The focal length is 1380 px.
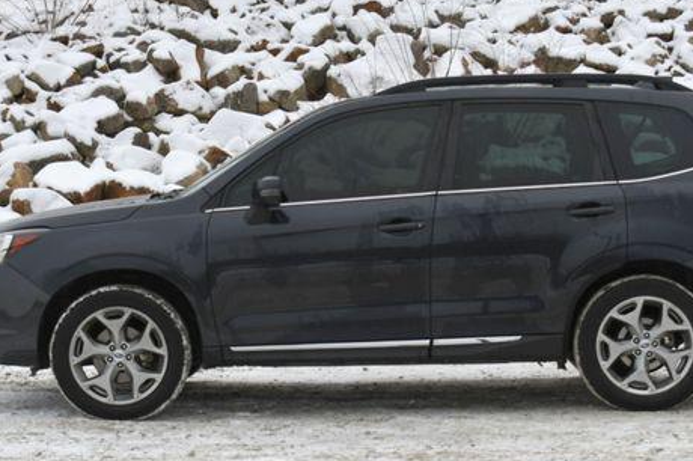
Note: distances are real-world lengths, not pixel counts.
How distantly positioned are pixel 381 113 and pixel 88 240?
1.67m

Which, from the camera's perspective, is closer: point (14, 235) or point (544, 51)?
point (14, 235)

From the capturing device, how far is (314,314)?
7.01 m

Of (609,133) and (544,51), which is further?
(544,51)

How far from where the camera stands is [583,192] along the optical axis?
705cm

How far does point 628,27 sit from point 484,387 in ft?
45.0

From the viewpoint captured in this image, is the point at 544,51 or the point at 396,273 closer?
the point at 396,273

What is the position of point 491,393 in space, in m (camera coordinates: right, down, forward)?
(0.82, 0.92, 7.77)

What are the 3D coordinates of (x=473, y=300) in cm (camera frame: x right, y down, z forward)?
(65, 36, 697)

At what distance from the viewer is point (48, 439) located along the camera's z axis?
21.8ft

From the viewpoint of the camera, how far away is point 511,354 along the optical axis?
699cm

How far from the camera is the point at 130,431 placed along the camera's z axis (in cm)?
683

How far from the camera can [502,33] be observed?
67.6 feet

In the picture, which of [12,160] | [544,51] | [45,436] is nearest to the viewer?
[45,436]

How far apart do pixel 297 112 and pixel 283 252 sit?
1168 centimetres

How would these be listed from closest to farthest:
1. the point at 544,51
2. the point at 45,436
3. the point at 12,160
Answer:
1. the point at 45,436
2. the point at 12,160
3. the point at 544,51

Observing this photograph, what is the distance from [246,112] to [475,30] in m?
3.92

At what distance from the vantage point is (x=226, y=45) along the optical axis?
66.9ft

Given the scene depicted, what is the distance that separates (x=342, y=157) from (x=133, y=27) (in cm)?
1421

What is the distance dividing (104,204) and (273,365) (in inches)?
54.9

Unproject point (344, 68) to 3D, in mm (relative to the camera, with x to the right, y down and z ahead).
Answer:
(-32, -2285, 19392)

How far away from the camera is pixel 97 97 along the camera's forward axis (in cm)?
1873

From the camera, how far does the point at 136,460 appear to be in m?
6.17
